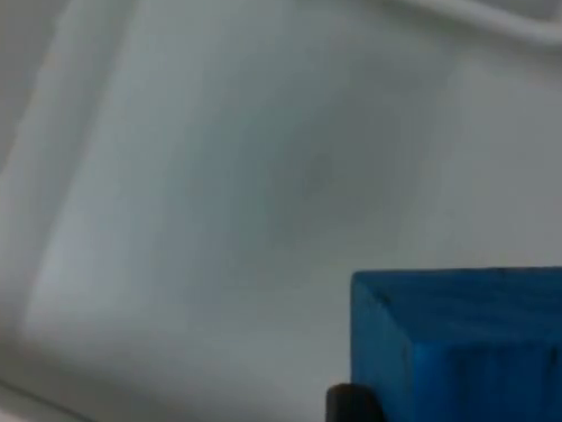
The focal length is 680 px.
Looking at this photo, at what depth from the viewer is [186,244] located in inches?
11.66

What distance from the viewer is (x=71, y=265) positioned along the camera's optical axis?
0.293 m

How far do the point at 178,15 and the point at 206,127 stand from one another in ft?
0.173

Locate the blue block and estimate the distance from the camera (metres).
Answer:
(493,379), 0.089 metres

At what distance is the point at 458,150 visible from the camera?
305mm

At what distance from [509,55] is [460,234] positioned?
0.252 feet

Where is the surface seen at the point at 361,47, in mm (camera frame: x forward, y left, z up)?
(308, -35, 72)

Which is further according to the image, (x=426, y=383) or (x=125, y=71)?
(x=125, y=71)

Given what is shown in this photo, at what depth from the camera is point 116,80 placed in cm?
31.6

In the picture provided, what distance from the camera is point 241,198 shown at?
30.2cm

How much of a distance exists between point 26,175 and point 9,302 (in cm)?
5.7

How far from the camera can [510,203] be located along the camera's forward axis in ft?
0.984

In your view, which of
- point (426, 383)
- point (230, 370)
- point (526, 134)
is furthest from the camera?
point (526, 134)

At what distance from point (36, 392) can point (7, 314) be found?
0.036m

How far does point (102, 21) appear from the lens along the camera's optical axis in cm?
32.1

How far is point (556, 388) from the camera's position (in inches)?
3.52

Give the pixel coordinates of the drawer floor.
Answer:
(236, 187)

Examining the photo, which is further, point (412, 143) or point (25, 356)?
point (412, 143)

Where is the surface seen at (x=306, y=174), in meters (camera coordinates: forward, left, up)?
(0.304, -0.011, 0.016)
